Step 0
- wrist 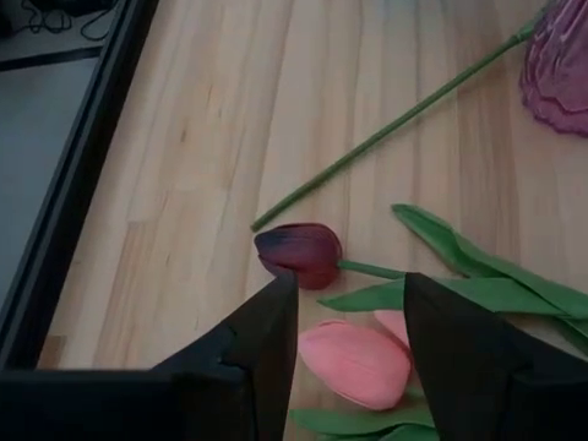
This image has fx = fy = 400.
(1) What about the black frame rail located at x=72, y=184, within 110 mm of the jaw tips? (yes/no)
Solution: no
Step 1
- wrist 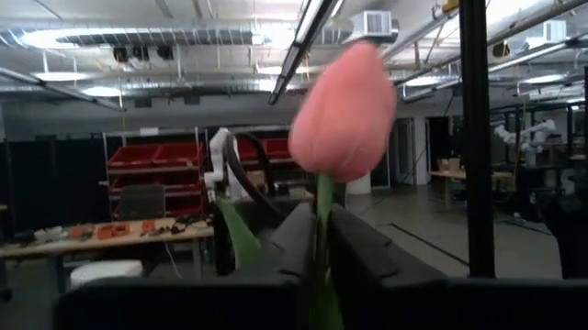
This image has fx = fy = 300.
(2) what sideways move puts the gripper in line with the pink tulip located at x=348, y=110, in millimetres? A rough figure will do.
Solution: It comes to 6 mm right.
